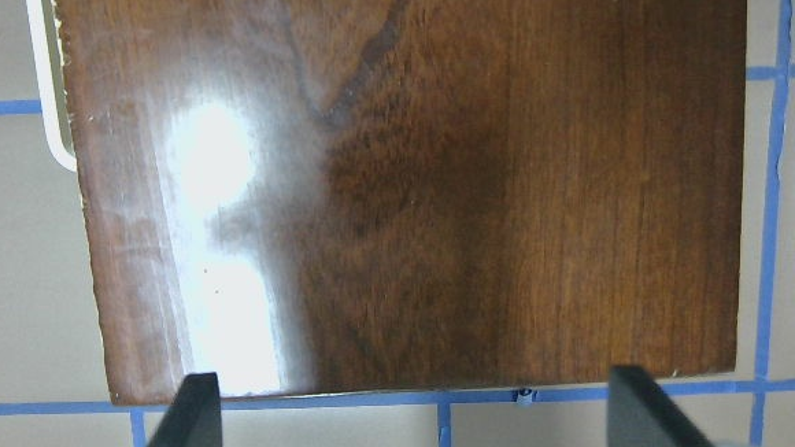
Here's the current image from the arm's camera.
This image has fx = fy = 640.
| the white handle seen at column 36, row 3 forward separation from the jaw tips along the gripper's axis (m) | 0.15 |
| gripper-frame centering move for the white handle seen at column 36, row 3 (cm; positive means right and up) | [-16, 11] |
